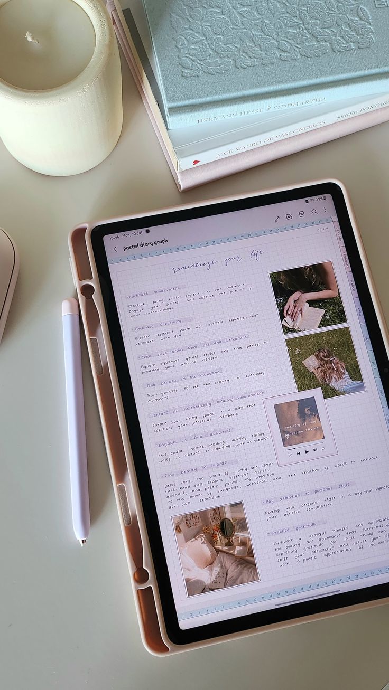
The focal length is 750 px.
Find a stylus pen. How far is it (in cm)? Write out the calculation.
Position in the image: (76, 419)
Edge pixels: (70, 297), (83, 544)
Size in the image = √((83 - 70)² + (544 - 297)²) = 247 px
Real size ≈ 14.4 cm
Distance from the camera = focal length × real size / size in the image = 750 × 14.4 / 247 = 43.7 cm
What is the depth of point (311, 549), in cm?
42.4
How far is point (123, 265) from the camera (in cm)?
43.7
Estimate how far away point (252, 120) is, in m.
0.441
